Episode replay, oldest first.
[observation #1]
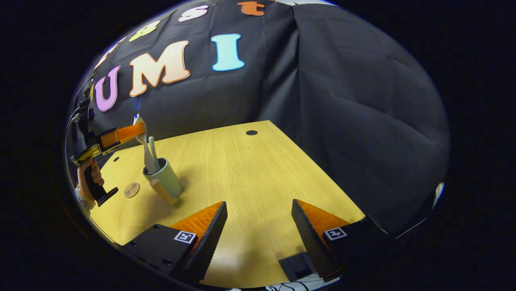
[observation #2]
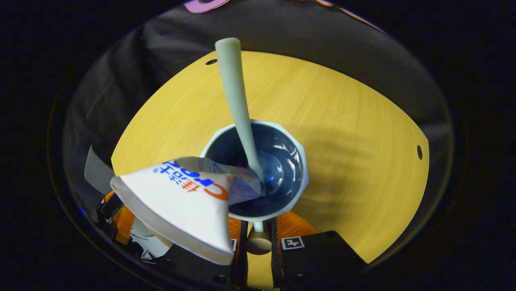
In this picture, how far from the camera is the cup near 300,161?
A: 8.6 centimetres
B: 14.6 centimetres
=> A
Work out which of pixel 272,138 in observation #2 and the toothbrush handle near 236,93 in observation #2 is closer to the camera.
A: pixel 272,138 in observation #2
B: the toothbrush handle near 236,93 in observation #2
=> B
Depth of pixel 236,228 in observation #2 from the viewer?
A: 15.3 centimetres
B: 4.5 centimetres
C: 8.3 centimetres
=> C
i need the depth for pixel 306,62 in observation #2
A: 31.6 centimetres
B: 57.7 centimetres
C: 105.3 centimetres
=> A
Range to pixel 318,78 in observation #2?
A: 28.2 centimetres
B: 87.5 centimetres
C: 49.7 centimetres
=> A
